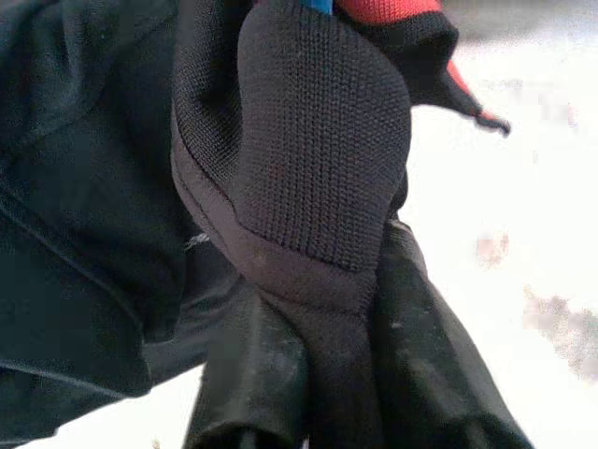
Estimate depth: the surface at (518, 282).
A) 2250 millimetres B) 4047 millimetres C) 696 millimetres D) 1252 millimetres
C) 696 millimetres
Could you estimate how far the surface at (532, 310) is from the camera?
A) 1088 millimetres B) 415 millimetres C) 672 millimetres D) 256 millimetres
C) 672 millimetres
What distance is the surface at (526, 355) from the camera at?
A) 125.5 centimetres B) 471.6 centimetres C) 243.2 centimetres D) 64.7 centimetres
D) 64.7 centimetres
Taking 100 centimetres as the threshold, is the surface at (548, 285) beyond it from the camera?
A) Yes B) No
B) No
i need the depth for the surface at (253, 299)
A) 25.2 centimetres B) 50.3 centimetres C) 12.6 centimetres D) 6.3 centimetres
D) 6.3 centimetres
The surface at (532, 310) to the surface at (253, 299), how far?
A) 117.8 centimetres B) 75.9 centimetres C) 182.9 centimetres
B) 75.9 centimetres
